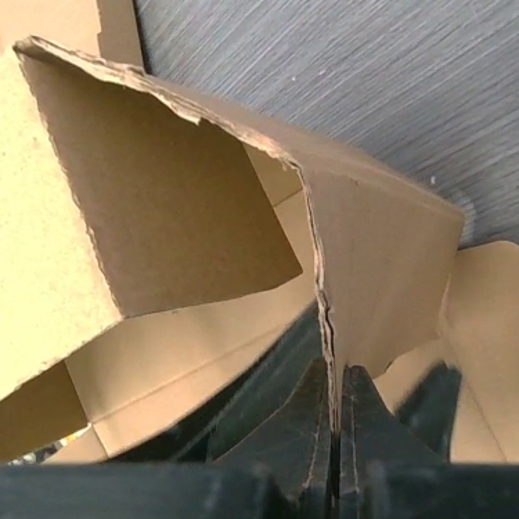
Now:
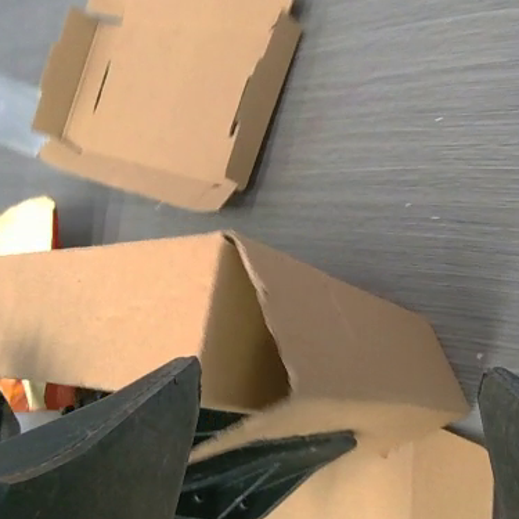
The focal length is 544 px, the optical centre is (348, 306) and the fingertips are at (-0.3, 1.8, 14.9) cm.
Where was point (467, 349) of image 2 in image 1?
[420, 180]
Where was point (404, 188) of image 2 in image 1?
[283, 65]
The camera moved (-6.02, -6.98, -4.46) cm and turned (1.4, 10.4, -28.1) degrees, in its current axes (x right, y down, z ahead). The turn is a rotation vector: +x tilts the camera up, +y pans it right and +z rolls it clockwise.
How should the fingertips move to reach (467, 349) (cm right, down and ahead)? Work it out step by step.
In image 1: (420, 180)
Lens distortion: small
Without the rotation = (420, 180) rotated by (-1.4, -10.4, 28.1) degrees = (371, 220)
Disparity in y = 220 - 349 = -129 px
Pixels from centre = 220 - 306 = -86 px
Depth = (focal length · move down - pixels from centre · move ahead) / disparity = (544 · (-6.98) - (-86) · (-4.46)) / (-129) = (-3797.12 - 383.56) / (-129) = -4180.68 / (-129) = 32.4 cm
Right of the camera = (x - centre x) · depth / focal length = (467 - 348) · 32.4 / 544 = 7.1 cm
Down from the camera = (y - centre y) · depth / focal length = (349 - 306) · 32.4 / 544 = 2.6 cm
Offset = (right, down, depth) - fingertips = (7.1, 2.6, 32.4) - (-0.3, 1.8, 14.9) = (7.4, 0.8, 17.5) cm
Between the fingers? no
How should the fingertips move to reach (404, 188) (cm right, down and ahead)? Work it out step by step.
In image 1: (283, 65)
Lens distortion: small
Without the rotation = (283, 65) rotated by (-1.4, -10.4, 28.1) degrees = (306, 50)
Disparity in y = 50 - 188 = -138 px
Pixels from centre = 50 - 306 = -256 px
Depth = (focal length · move down - pixels from centre · move ahead) / disparity = (544 · (-6.98) - (-256) · (-4.46)) / (-138) = (-3797.12 - 1141.76) / (-138) = -4938.88 / (-138) = 35.8 cm
Right of the camera = (x - centre x) · depth / focal length = (404 - 348) · 35.8 / 544 = 3.7 cm
Down from the camera = (y - centre y) · depth / focal length = (188 - 306) · 35.8 / 544 = -7.8 cm
Offset = (right, down, depth) - fingertips = (3.7, -7.8, 35.8) - (-0.3, 1.8, 14.9) = (4.0, -9.6, 20.9) cm
Between the fingers? no
